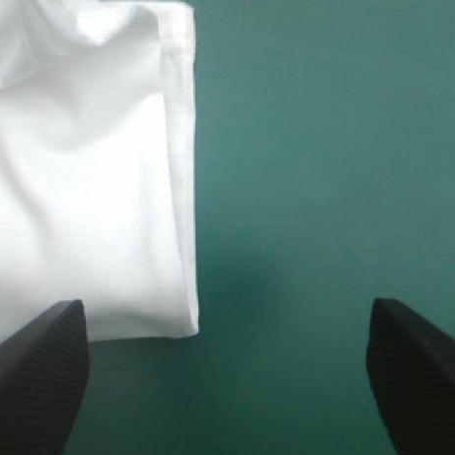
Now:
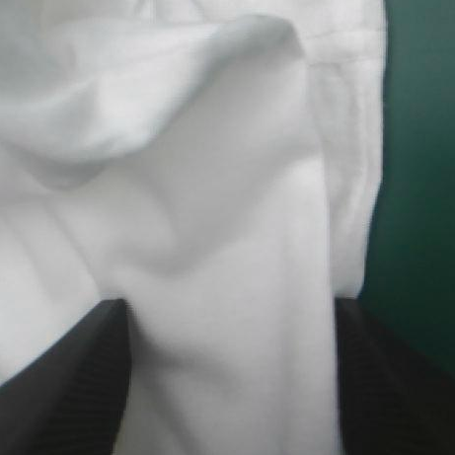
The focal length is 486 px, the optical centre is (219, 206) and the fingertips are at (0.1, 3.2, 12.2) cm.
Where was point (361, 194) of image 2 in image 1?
[185, 125]
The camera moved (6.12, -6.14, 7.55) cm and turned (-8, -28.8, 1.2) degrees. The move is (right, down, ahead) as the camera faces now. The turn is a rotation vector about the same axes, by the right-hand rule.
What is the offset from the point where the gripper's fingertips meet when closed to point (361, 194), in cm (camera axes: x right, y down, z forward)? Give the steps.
Same point in image 1: (185, 125)
Lens distortion: small
Without the rotation = (185, 125) rotated by (8, 28.8, -1.2) degrees = (445, 38)
Shift in y = 38 − 194 = -156 px
Pixels from centre = 38 − 206 = -168 px
Depth = (focal length × move down − pixels from centre × move ahead) / shift = (486 × (-6.14) − (-168) × 7.55) / (-156) = (-2984.04 − (-1268.4)) / (-156) = -1715.64 / (-156) = 11.0 cm
Right of the camera = (x − centre x) × depth / focal length = (361 − 219) × 11.0 / 486 = 3.2 cm
Down from the camera = (y − centre y) × depth / focal length = (194 − 206) × 11.0 / 486 = -0.3 cm
From the fingertips = (right, down, depth) − fingertips = (3.2, -0.3, 11.0) − (0.1, 3.2, 12.2) = (3.1, -3.5, -1.2) cm
Between the fingers? no
